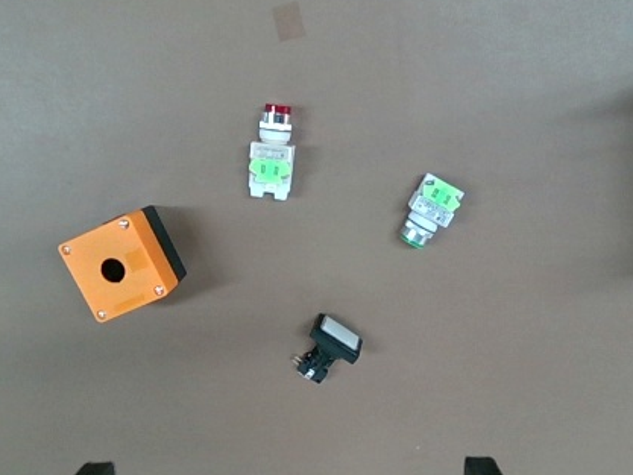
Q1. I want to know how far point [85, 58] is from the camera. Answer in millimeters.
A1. Approximately 533 mm.

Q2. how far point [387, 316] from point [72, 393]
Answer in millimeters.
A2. Roughly 334 mm.

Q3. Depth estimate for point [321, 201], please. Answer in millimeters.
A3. Roughly 549 mm from the viewpoint.

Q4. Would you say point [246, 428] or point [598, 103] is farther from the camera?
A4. My answer is point [246, 428].

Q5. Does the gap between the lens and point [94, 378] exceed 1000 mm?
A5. no

